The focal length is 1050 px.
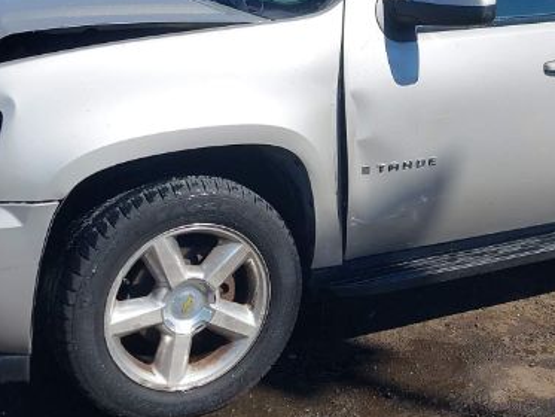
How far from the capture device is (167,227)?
3340 millimetres

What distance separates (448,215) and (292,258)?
2.17 ft

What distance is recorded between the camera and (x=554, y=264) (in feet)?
16.8

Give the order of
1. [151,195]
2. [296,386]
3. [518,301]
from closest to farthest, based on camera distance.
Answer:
[151,195] → [296,386] → [518,301]

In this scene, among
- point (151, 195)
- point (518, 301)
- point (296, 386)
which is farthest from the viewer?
point (518, 301)

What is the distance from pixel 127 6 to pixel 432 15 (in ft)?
3.28

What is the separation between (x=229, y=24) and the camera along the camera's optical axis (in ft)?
11.1

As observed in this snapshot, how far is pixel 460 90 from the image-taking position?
12.1 feet

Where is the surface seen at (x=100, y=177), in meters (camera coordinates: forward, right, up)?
(3.35, -0.55, 0.10)

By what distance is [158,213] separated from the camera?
3301 mm

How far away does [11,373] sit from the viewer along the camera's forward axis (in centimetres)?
331

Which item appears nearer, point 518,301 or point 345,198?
point 345,198

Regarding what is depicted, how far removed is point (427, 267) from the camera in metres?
3.86

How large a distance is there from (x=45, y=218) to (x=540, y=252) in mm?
1931

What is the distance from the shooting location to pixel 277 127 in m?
3.39

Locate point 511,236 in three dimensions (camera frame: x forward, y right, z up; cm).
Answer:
(413, 93, -11)

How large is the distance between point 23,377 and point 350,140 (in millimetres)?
1266

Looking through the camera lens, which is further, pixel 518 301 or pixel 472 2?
pixel 518 301

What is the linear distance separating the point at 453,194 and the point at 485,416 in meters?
0.79

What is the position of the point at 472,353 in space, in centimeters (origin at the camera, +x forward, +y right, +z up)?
(414, 77, -57)

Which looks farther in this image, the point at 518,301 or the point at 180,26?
the point at 518,301

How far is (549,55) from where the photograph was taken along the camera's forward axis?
12.6ft

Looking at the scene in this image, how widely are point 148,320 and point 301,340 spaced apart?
0.98m
